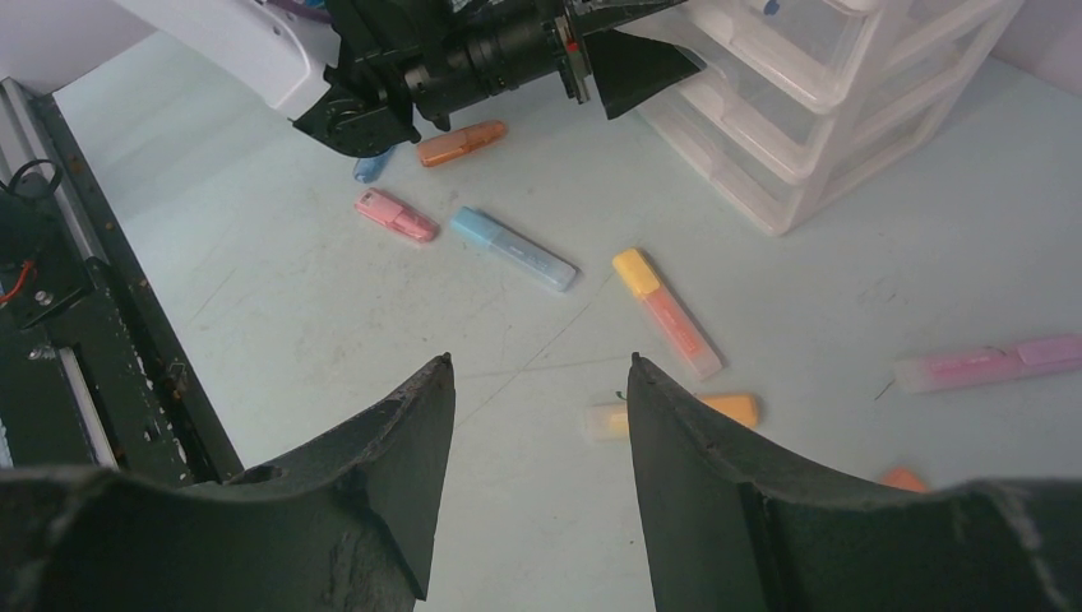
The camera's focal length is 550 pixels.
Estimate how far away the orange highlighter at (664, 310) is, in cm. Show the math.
True size ~ 11.3 cm
Edges: (621, 253), (712, 374)
Size in the image = sqrt((712 - 621)**2 + (374 - 253)**2) = 151 px
Distance = focal length * true size / size in the image = 550 * 11.3 / 151 = 41.2 cm
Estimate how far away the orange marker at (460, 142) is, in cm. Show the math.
True size ~ 8.6 cm
Edges: (418, 157), (505, 128)
Size in the image = sqrt((505 - 418)**2 + (157 - 128)**2) = 92 px
Distance = focal length * true size / size in the image = 550 * 8.6 / 92 = 51.4 cm
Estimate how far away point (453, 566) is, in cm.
36.4
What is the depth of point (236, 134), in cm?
58.2
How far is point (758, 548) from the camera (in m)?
0.059
